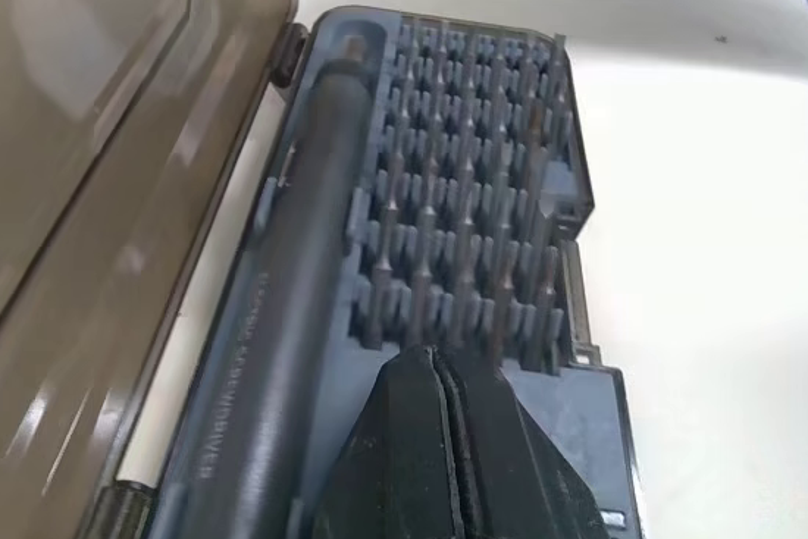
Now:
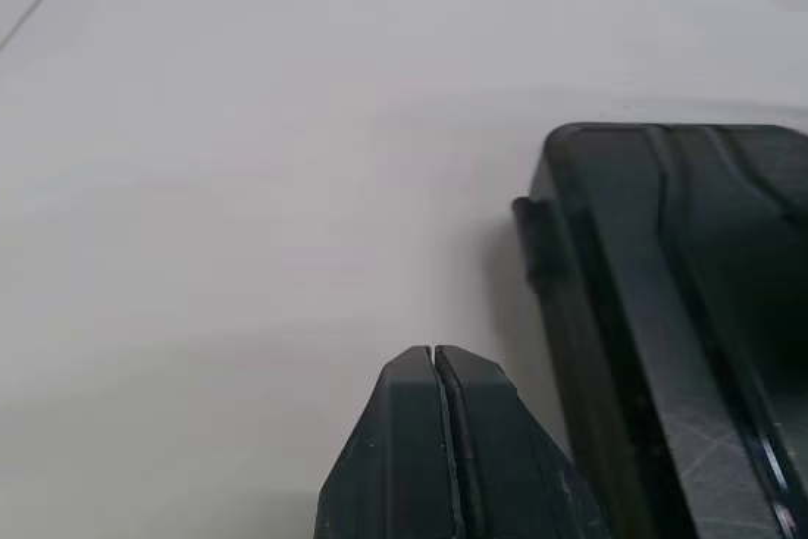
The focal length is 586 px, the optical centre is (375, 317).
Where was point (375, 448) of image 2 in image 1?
on the gripper
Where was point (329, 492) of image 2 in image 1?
on the gripper
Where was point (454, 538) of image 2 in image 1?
on the gripper
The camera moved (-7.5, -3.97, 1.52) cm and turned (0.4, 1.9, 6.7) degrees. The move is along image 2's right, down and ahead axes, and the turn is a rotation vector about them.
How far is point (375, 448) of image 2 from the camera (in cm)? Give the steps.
In image 1: it moves with the camera, so can't triangulate
Depth ≈ 6.7 cm
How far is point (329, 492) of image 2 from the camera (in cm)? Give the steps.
In image 1: it moves with the camera, so can't triangulate
Depth ≈ 6.4 cm
